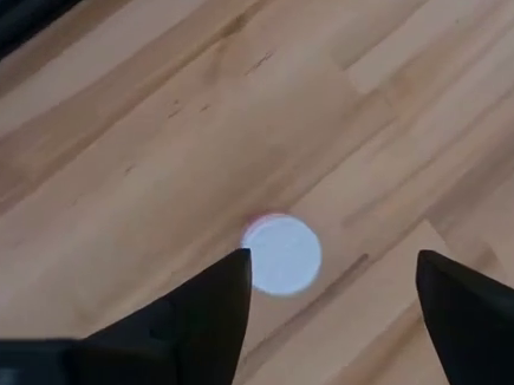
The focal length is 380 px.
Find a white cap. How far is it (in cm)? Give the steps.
Pixel: (282, 254)
Edge pixels: (271, 214), (296, 294)
Span in the image = √((296 - 271)² + (294 - 214)²) = 84 px
True span ≈ 4.1 cm
Depth = focal length · true span / span in the image = 380 · 4.1 / 84 = 18.5 cm
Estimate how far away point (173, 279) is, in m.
0.25
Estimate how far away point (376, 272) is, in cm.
27.8
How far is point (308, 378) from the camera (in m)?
0.27
